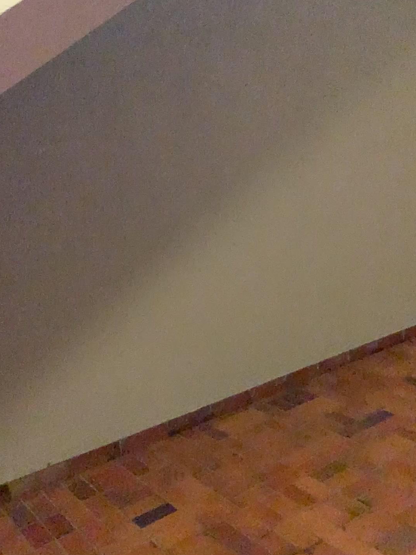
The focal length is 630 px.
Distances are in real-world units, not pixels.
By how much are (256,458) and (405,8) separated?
3.29 m

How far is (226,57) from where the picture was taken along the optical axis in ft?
11.8

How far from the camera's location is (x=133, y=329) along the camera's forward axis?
346cm

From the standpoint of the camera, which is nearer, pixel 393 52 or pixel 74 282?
pixel 74 282

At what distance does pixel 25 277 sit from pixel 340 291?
2.23 m

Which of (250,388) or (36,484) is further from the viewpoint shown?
(250,388)

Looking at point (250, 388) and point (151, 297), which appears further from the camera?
point (250, 388)

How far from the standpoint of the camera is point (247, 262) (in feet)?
12.7

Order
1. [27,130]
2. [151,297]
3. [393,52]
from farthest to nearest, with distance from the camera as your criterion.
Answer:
[393,52]
[151,297]
[27,130]

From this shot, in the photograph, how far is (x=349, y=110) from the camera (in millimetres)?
4198

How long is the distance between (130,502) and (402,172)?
3045mm

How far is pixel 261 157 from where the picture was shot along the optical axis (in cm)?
383

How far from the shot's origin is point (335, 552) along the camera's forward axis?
7.96 ft

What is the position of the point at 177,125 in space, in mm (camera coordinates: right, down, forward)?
(-170, -841, 3467)

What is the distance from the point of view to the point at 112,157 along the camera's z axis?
327cm

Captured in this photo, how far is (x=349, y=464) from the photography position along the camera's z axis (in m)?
3.04

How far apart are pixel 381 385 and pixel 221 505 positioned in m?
1.55

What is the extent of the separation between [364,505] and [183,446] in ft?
3.56

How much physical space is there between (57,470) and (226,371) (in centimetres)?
116

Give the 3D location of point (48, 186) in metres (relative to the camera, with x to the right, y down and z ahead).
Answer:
(-0.78, -0.44, 3.09)

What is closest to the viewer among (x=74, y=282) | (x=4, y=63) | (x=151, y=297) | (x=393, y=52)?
(x=4, y=63)

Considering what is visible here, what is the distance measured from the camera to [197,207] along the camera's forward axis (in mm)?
3609

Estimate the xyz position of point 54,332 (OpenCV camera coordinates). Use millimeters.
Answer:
(-776, 280, 3195)
